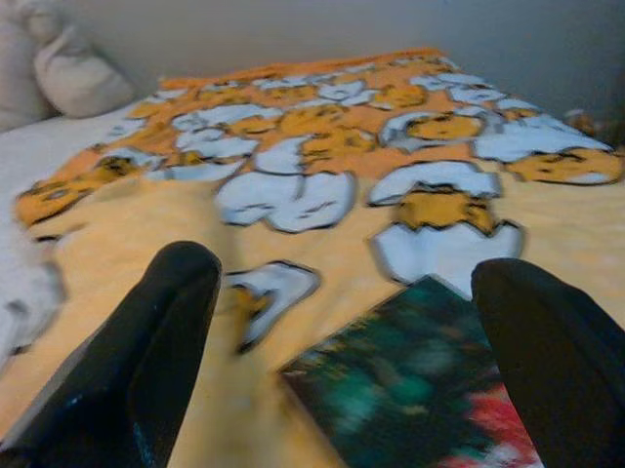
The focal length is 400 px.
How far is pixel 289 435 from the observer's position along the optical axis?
220 mm

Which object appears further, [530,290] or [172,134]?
[172,134]

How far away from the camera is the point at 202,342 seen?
9.2cm

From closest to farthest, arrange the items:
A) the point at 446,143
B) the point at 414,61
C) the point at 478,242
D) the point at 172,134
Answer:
the point at 478,242
the point at 446,143
the point at 172,134
the point at 414,61

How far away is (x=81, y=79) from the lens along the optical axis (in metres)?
0.99

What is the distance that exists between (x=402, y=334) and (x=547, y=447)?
0.19m

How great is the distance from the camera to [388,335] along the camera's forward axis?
0.26 metres

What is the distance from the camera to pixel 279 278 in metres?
0.34

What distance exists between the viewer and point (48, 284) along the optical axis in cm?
33.4

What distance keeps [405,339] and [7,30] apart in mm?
1208

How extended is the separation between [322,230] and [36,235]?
0.32 m

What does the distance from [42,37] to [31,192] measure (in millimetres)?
733

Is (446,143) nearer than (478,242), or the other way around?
(478,242)

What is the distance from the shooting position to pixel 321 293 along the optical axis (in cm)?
31.3

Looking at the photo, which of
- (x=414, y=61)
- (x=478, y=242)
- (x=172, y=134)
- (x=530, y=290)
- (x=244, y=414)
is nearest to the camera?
(x=530, y=290)

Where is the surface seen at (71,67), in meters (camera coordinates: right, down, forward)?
(-0.622, -0.427, 1.003)

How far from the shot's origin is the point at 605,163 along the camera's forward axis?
0.45 m

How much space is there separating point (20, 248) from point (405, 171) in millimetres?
495

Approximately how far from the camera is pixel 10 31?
0.96 meters

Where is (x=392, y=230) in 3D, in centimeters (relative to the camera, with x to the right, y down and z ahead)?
(7.1, -0.4, 37.2)

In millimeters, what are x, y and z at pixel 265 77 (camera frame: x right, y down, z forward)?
(-135, -419, 1051)

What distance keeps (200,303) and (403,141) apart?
1.719 feet

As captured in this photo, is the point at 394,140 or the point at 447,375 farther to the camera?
the point at 394,140
